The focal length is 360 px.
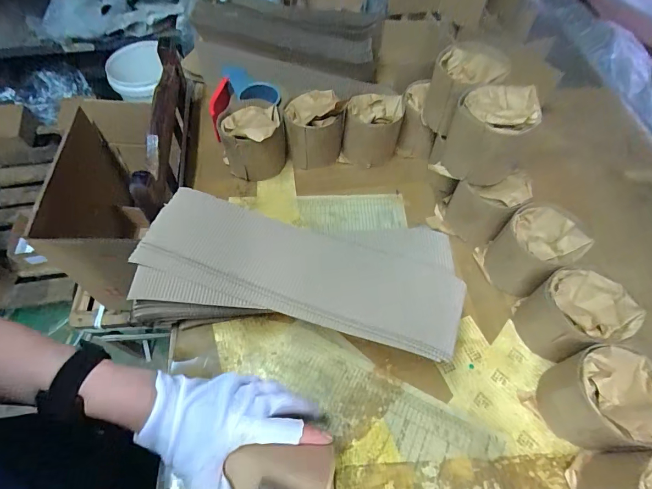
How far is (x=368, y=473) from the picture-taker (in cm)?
41.1

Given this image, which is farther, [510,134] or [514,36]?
[514,36]

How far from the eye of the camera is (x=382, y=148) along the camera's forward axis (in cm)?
64.0

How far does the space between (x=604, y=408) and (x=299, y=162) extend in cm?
55.0

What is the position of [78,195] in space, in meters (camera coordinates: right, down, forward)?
(-0.712, -0.142, 1.052)

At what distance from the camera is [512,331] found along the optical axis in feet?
1.652

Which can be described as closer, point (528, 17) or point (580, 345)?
point (580, 345)

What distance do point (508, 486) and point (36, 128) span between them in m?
2.298

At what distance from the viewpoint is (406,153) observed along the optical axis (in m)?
0.664

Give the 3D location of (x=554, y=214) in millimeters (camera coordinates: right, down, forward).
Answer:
(313, -41, 498)

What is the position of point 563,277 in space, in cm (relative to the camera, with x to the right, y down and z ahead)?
(28.7, 4.0, 44.0)

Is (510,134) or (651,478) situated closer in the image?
(651,478)

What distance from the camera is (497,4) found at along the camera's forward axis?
72.3 centimetres

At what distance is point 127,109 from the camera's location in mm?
821

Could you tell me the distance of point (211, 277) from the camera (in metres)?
0.451

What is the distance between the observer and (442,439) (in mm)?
429

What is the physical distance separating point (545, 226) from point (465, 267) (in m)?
0.123

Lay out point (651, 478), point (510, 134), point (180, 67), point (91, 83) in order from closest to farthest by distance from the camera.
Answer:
point (651, 478), point (510, 134), point (180, 67), point (91, 83)

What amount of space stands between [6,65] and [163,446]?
239.7cm

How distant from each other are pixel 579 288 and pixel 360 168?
383 mm

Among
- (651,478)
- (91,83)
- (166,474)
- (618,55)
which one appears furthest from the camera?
(91,83)

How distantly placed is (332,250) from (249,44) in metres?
0.541

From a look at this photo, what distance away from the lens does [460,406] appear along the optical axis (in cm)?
45.2
